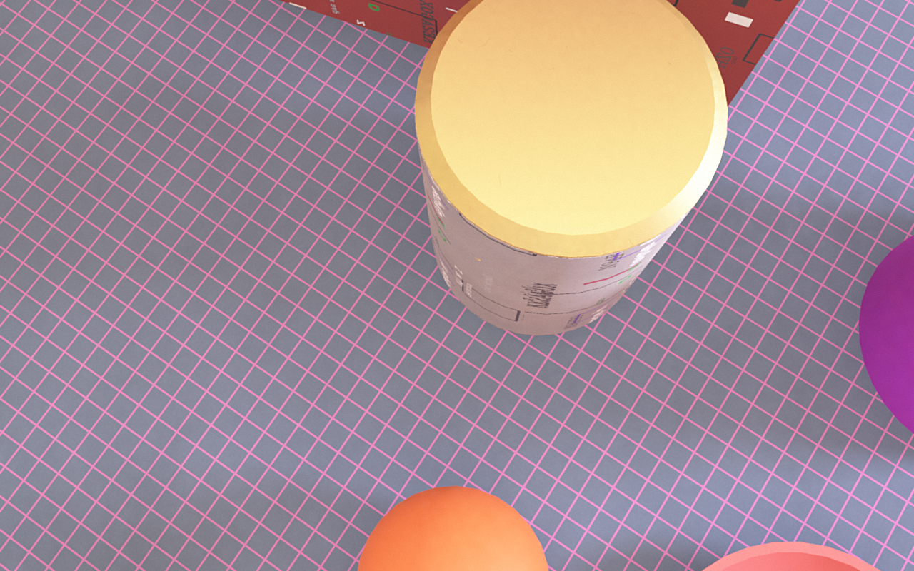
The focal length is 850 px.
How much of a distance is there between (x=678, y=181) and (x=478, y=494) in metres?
0.110

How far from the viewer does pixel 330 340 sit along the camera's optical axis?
29.7cm

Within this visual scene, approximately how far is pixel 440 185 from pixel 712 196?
147 mm

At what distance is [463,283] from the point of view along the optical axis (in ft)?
0.860

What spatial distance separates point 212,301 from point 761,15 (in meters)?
0.200

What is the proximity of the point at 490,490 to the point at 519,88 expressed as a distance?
14.3 cm

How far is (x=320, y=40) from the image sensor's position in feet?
1.063

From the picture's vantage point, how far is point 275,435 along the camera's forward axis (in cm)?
29.0

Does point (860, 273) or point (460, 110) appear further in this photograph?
point (860, 273)

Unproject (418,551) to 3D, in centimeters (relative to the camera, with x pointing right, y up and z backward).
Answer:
(-1.0, -7.2, -22.9)

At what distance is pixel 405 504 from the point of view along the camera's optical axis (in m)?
0.247

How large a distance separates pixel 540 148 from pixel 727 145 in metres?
0.143

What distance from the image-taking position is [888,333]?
10.78 inches

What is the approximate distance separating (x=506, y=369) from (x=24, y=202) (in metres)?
0.186

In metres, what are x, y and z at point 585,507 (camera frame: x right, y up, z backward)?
(0.043, -0.074, -0.283)

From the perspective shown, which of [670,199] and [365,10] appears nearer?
[670,199]

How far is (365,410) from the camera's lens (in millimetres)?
291

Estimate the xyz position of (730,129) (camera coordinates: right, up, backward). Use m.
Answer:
(0.101, 0.057, -0.313)

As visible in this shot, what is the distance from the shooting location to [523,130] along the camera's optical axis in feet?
0.643

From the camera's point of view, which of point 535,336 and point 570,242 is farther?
point 535,336

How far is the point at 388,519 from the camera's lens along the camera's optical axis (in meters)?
0.245
